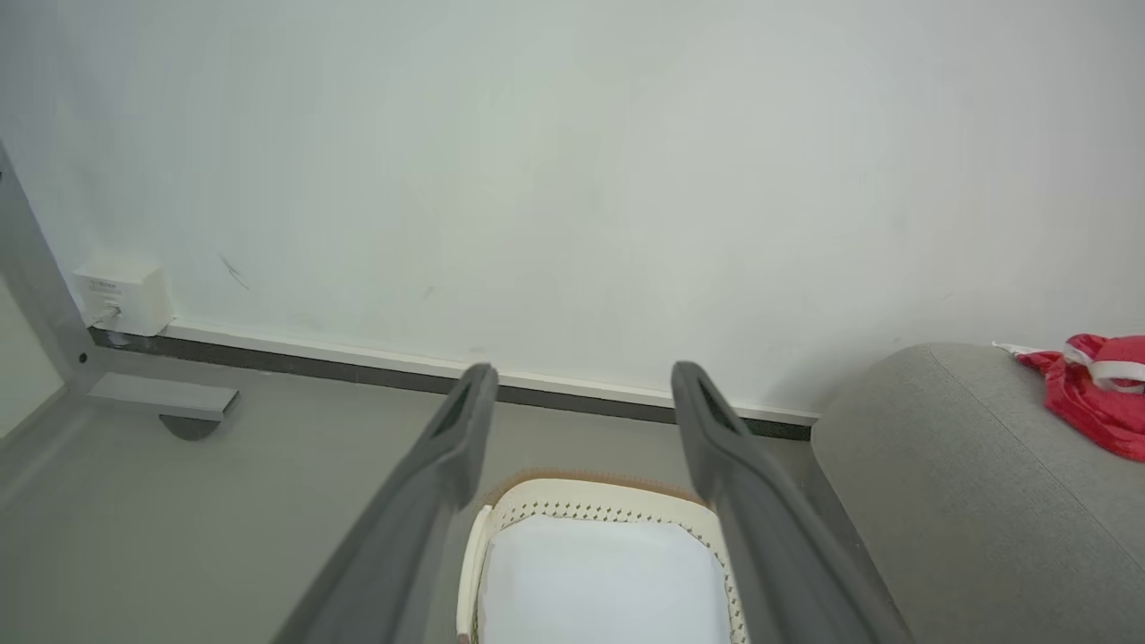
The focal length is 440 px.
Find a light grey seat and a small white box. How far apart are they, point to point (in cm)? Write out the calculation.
Light grey seat: at (996, 506), depth ~ 42.2 cm
Small white box: at (121, 283), depth ~ 54.4 cm
Difference across the image ~ 104.8 cm
Depth difference = 54.4 - 42.2 = 12.2 cm
Straight-line distance = sqrt(difference across the image**2 + depth difference**2) = sqrt(104.8**2 + 12.2**2) = 105.5 cm
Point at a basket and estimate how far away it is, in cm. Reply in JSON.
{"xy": [586, 497], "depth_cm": 50.8}
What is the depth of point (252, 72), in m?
0.457
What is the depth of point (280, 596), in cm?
45.7
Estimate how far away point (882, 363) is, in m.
0.608
